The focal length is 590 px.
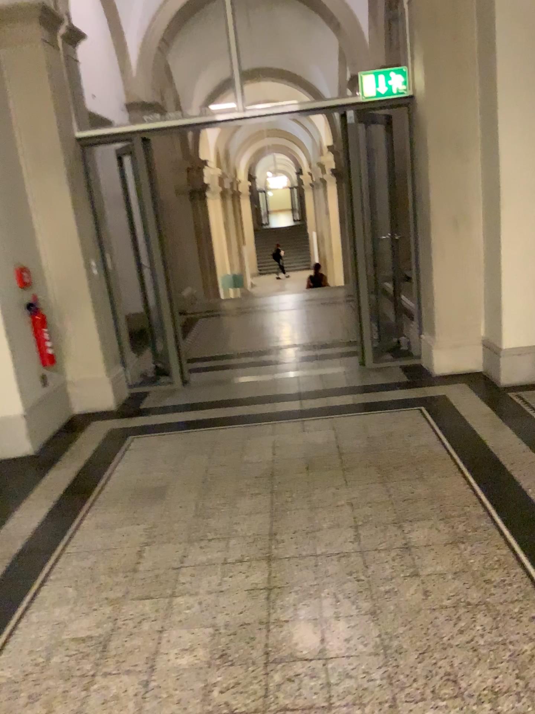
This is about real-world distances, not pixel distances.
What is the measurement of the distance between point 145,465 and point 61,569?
1.08m

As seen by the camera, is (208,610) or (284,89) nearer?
(208,610)

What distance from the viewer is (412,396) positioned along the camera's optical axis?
439 cm

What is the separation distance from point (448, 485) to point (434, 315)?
1.94 metres

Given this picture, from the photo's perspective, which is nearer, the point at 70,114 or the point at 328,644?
the point at 328,644

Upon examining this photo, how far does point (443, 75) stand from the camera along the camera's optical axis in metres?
4.28

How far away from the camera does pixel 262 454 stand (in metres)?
3.73

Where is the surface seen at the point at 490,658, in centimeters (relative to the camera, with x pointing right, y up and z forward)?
(73, -101, 194)

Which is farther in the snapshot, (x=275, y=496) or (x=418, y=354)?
(x=418, y=354)

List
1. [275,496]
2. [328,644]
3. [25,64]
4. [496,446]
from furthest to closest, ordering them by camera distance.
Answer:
1. [25,64]
2. [496,446]
3. [275,496]
4. [328,644]

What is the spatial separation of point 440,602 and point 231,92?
400 centimetres

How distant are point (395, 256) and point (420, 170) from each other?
732mm

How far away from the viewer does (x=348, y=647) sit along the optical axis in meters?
2.04

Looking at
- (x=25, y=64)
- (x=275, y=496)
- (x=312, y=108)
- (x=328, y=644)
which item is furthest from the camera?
(x=312, y=108)

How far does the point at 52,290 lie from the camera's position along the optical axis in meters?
4.68

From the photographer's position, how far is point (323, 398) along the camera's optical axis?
4.51 meters

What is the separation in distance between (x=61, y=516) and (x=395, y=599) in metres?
1.86

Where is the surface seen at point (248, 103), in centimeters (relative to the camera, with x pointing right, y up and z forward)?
(-15, 197, 477)

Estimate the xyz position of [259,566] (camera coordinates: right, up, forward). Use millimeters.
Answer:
(-31, -935, 2559)

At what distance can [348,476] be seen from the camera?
3.29 m

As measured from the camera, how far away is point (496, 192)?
413cm

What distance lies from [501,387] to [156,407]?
104 inches

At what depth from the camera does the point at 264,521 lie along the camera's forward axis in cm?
292
